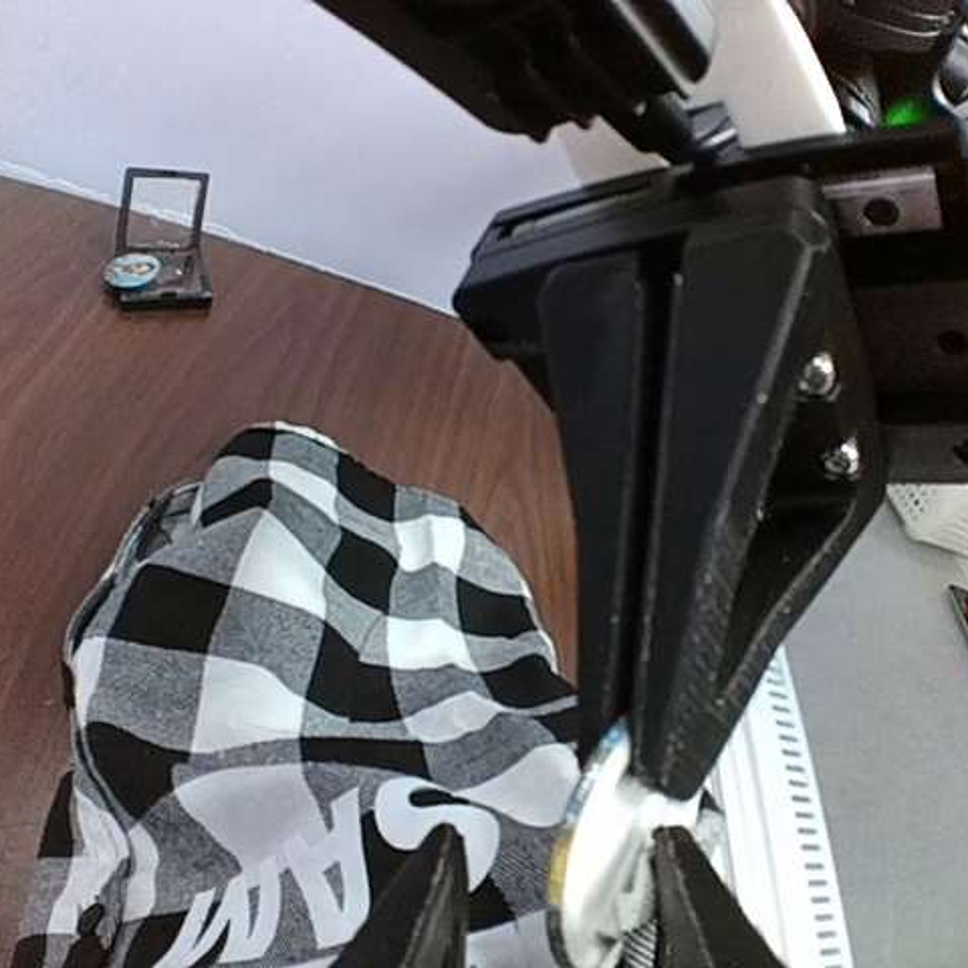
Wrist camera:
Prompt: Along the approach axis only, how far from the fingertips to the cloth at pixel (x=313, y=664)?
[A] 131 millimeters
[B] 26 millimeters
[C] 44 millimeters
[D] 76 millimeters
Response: [A]

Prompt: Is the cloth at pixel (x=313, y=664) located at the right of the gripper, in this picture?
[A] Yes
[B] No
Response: [B]

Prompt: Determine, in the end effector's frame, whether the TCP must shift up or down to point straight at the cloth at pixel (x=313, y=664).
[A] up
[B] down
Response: [B]

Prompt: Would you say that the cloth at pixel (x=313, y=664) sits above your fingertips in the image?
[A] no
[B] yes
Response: [B]

